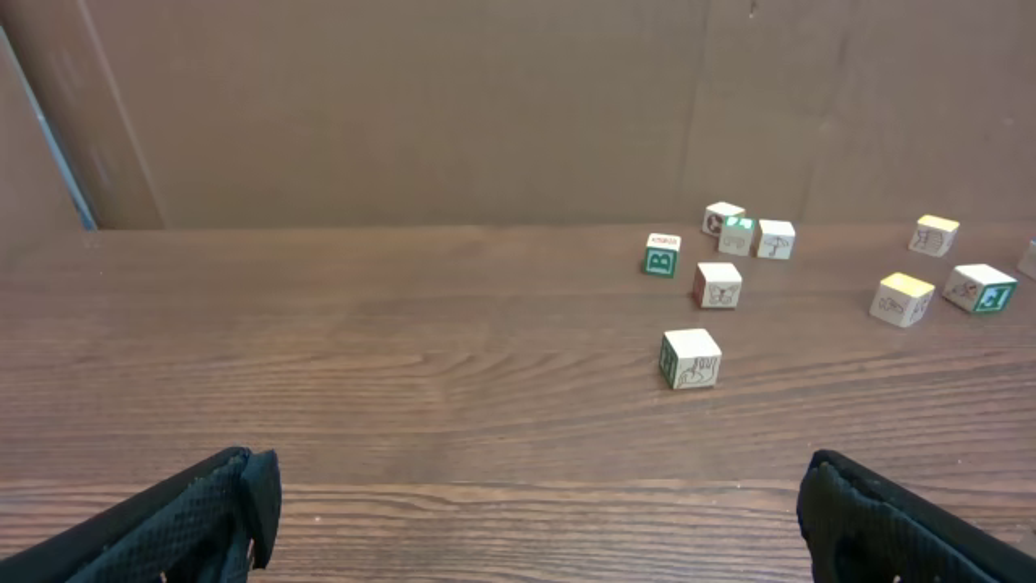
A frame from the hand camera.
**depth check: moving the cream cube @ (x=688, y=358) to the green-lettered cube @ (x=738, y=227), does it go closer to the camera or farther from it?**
Farther.

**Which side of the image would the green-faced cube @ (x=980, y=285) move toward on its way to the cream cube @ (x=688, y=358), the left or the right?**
Left.

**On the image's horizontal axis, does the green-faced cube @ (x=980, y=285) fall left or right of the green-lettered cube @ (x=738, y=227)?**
Right.

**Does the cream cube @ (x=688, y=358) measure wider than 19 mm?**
Yep.

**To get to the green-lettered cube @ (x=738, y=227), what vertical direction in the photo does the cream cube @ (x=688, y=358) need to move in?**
Up.

